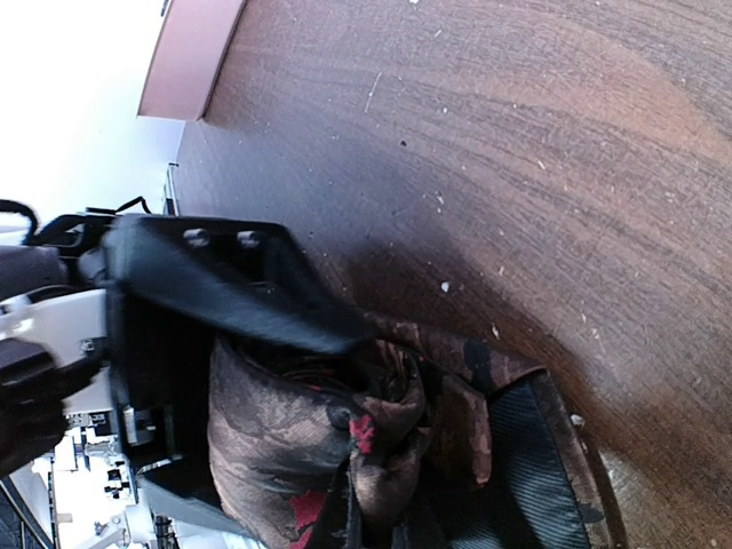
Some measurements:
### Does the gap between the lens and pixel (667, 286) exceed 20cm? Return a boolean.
false

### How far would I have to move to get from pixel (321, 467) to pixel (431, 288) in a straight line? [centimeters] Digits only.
6.3

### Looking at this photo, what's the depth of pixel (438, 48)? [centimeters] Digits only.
12.2

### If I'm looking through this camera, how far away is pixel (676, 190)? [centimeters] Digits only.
6.4

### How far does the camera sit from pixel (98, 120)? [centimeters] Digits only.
50.4

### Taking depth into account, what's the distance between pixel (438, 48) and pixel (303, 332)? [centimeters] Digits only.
10.7

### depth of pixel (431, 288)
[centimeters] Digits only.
12.1

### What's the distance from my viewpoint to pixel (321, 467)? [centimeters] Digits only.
8.3

